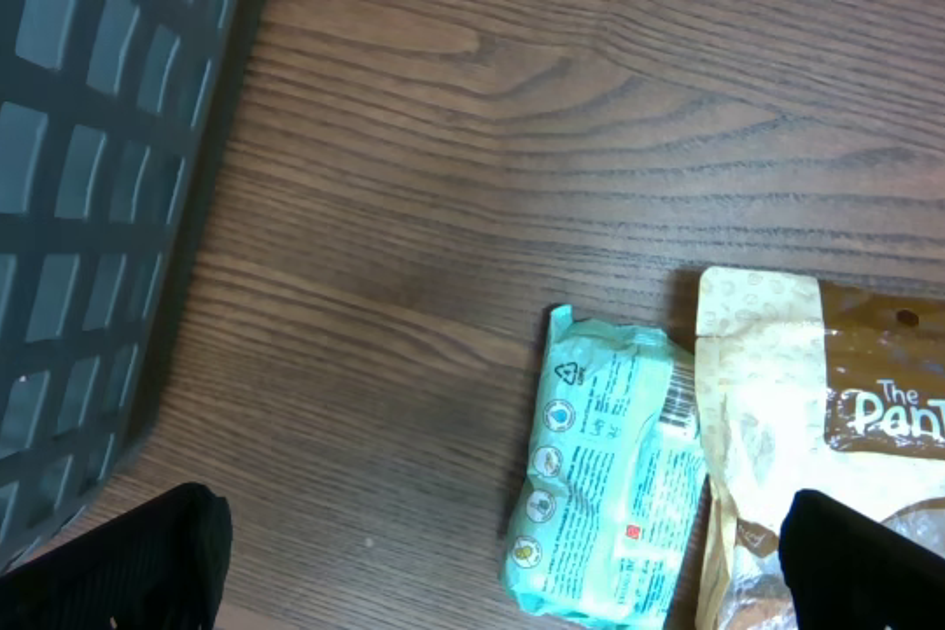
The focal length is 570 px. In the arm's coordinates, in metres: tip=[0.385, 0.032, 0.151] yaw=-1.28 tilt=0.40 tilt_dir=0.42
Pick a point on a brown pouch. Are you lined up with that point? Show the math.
Brown pouch: at (877, 394)
Where the gripper would land: (515, 373)
Offset right in the image: about 0.128 m
Offset up in the image: about 0.001 m
Image right, in the arm's axes = (cos(yaw), sin(yaw)) = (cos(-1.28), sin(-1.28)) = (0.287, -0.958)
Image up, in the arm's axes = (-sin(yaw), cos(yaw)) = (0.958, 0.287)
Move = offset right * image right + offset up * image up = 0.128 * (0.287, -0.958) + 0.001 * (0.958, 0.287) = (0.038, -0.122) m
New position = tip + move = (0.385, 0.032) + (0.038, -0.122) = (0.423, -0.090) m
Distance to move = sqrt(0.038^2 + (-0.122)^2) = 0.128 m
Lined up (within 0.02 m)? 0.128 >= 0.02, so no
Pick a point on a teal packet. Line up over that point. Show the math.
Teal packet: at (606, 510)
Where the gripper would land: (515, 373)
Offset right in the image: about 0.037 m
Offset up in the image: about -0.050 m
Image right, in the arm's axes = (cos(yaw), sin(yaw)) = (cos(-1.28), sin(-1.28)) = (0.287, -0.958)
Image up, in the arm's axes = (-sin(yaw), cos(yaw)) = (0.958, 0.287)
Move = offset right * image right + offset up * image up = 0.037 * (0.287, -0.958) + (-0.050) * (0.958, 0.287) = (-0.037, -0.050) m
New position = tip + move = (0.385, 0.032) + (-0.037, -0.050) = (0.348, -0.018) m
Distance to move = sqrt((-0.037)^2 + (-0.050)^2) = 0.062 m
Lined up before the move (within 0.02 m)? 0.062 >= 0.02, so no
